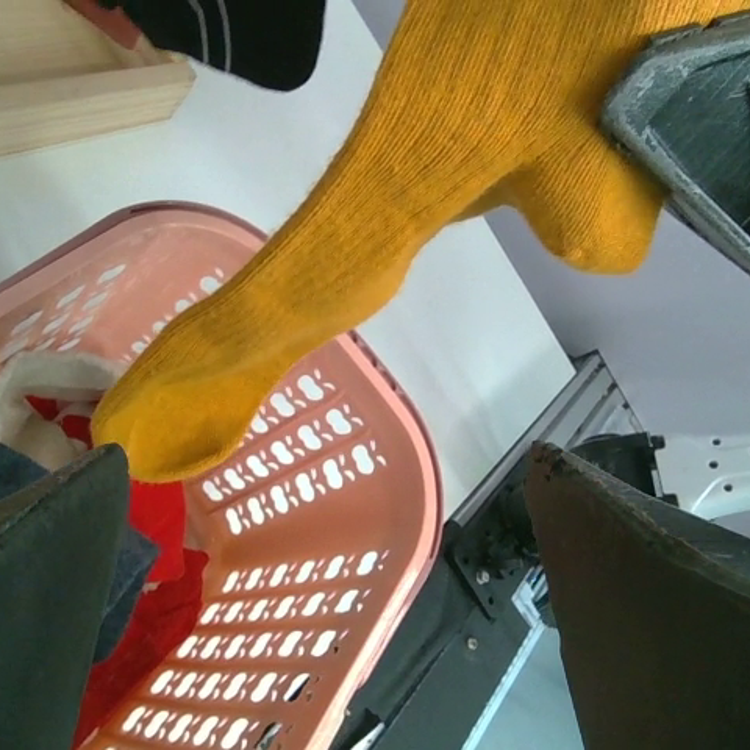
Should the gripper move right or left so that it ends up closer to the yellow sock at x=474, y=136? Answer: right
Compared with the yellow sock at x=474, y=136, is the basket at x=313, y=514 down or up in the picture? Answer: down
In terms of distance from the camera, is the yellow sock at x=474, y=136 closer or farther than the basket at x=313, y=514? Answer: closer
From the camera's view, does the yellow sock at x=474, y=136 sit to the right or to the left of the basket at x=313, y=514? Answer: right
